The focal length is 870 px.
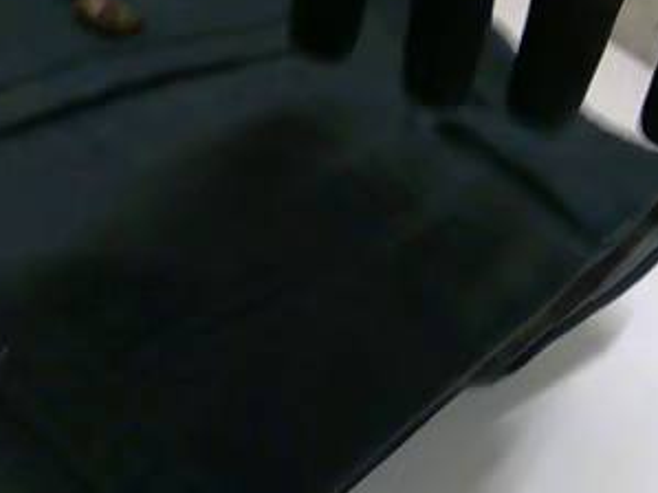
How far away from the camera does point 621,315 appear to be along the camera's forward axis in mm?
300

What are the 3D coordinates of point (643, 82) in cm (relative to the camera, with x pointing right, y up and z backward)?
(20.4, 10.5, -58.1)

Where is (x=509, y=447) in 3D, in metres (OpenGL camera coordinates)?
(0.046, -0.051, -0.218)

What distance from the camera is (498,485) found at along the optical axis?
0.205 meters

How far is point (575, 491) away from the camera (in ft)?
0.707

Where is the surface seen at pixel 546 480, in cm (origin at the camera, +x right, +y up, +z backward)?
(5.5, -5.9, -21.5)

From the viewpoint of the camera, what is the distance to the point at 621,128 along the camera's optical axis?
47.6 centimetres

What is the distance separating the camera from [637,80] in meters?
0.579

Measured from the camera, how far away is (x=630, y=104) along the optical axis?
52.6 centimetres

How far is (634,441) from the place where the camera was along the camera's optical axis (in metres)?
0.245

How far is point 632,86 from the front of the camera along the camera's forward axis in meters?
0.562

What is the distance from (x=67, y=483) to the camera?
0.480 ft
